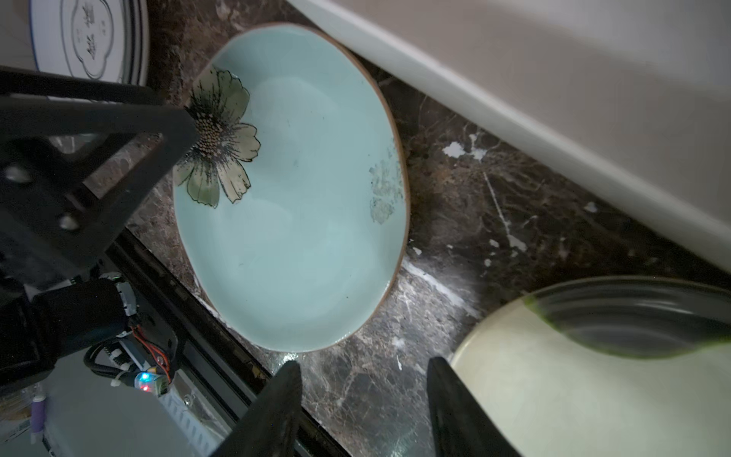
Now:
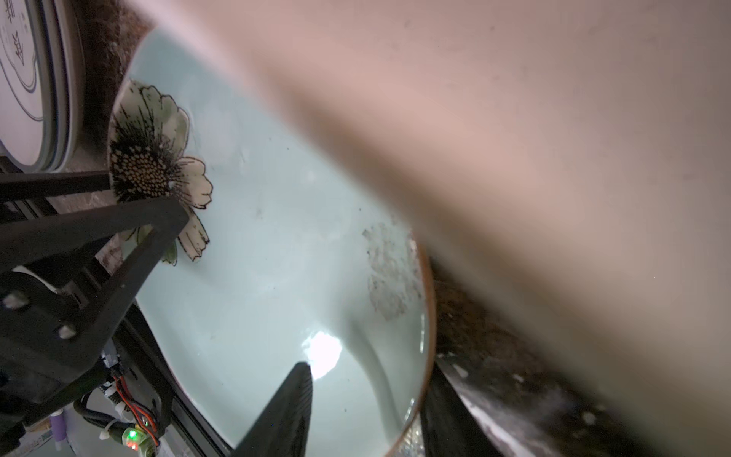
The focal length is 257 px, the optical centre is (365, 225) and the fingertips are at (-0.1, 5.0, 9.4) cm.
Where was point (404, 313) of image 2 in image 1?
[392, 213]
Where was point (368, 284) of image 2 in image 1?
[369, 204]
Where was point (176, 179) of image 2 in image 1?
[229, 139]
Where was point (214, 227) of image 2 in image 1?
[256, 176]
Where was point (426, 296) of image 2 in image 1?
[405, 196]
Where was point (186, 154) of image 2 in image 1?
[241, 121]
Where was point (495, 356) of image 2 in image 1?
[436, 235]
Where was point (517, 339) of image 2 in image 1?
[448, 221]
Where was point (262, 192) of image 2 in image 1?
[300, 150]
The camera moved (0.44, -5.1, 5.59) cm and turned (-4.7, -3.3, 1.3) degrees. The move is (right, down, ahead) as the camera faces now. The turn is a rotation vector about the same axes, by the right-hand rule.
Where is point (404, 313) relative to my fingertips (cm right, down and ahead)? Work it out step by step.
In image 1: (392, 213)
Lens distortion: small
With the camera's turn undone = (392, 213) rotated by (4.7, 3.3, -1.3) degrees = (407, 191)
Shift in y = 191 - 313 = -122 px
Pixels from centre = 191 - 225 = -34 px
Depth = (focal length * move down - pixels from centre * move ahead) / shift = (257 * (-5.1) - (-34) * 5.59) / (-122) = (-1310.7 - (-190.06)) / (-122) = -1120.64 / (-122) = 9.2 cm
Right of the camera: about 1.4 cm
Down from the camera: about 2.9 cm
From the fingertips = (right, down, depth) - fingertips = (1.4, 2.9, 9.2) - (-0.1, 5.0, 9.4) = (1.5, -2.1, -0.2) cm
Would closing now pinch that exact spot? no
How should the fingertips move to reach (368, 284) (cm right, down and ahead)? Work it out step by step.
In image 1: (369, 204)
Lens distortion: small
With the camera's turn undone = (369, 204) rotated by (4.7, 3.3, -1.3) degrees = (383, 182)
Shift in y = 182 - 284 = -102 px
Pixels from centre = 182 - 225 = -43 px
Depth = (focal length * move down - pixels from centre * move ahead) / shift = (257 * (-5.1) - (-43) * 5.59) / (-102) = (-1310.7 - (-240.37)) / (-102) = -1070.33 / (-102) = 10.5 cm
Right of the camera: about 0.1 cm
Down from the camera: about 2.2 cm
From the fingertips = (right, down, depth) - fingertips = (0.1, 2.2, 10.5) - (-0.1, 5.0, 9.4) = (0.2, -2.8, 1.1) cm
Would closing now pinch that exact spot? no
